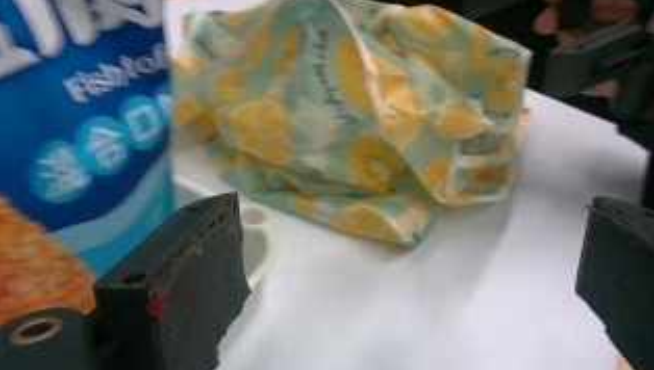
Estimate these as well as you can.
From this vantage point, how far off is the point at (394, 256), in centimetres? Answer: 25.9
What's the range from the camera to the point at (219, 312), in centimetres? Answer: 9.0
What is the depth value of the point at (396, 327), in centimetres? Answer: 22.1
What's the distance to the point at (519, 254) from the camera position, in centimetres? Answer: 27.4
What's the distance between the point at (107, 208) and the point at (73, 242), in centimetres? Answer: 1.3
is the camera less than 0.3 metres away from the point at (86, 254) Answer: Yes
